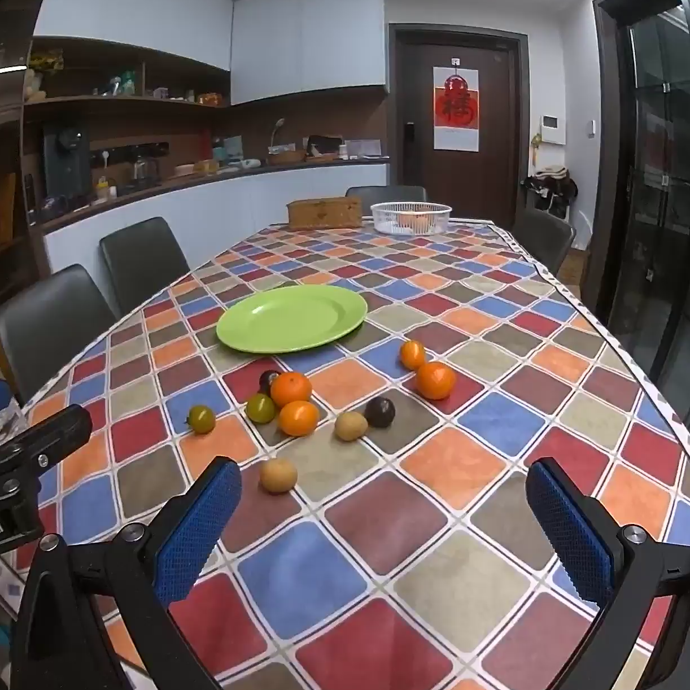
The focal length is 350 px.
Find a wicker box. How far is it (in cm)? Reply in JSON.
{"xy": [321, 212], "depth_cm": 109.8}
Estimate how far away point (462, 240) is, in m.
0.948
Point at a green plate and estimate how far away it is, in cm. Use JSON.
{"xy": [301, 316], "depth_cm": 50.9}
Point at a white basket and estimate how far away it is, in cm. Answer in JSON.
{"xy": [402, 217], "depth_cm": 95.4}
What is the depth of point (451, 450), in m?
0.289
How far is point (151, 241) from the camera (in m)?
1.067
